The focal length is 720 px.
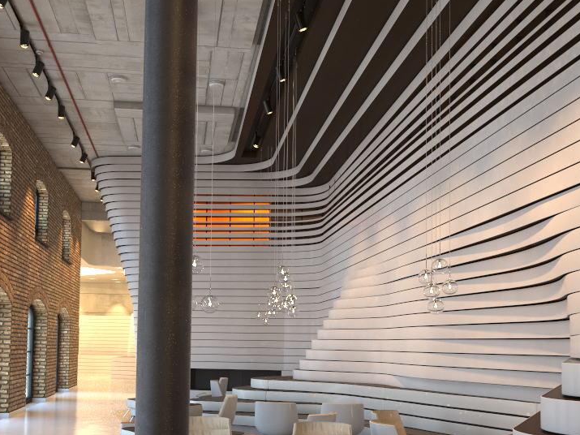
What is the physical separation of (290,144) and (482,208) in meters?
7.90

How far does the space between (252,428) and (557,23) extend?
7.43 metres

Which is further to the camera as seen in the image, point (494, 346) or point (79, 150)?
point (79, 150)

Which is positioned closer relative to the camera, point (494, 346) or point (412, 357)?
point (494, 346)

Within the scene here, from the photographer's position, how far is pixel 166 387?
4684 mm

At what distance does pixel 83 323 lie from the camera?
1385 inches

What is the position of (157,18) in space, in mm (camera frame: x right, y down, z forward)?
(-923, -1373, 5142)

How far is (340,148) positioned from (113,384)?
49.0 ft

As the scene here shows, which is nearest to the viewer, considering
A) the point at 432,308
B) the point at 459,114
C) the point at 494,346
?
the point at 432,308

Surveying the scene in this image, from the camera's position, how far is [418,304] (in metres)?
9.95

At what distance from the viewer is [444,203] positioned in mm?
9133

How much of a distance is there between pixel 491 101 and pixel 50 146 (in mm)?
12025

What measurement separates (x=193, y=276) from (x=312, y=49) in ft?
26.4

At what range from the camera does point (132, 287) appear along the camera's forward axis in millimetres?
17822

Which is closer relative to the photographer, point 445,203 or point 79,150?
point 445,203

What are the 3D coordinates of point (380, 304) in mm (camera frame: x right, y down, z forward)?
(1454, 1410, 11551)

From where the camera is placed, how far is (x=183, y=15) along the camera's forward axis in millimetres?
5176

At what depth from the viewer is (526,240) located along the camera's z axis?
283 inches

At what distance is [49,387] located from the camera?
17803 mm

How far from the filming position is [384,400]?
10410mm

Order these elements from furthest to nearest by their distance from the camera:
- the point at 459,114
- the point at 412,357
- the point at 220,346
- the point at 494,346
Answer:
the point at 220,346 → the point at 412,357 → the point at 459,114 → the point at 494,346

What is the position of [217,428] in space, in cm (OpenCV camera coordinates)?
(-73, 214, 709)

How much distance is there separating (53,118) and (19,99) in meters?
1.21
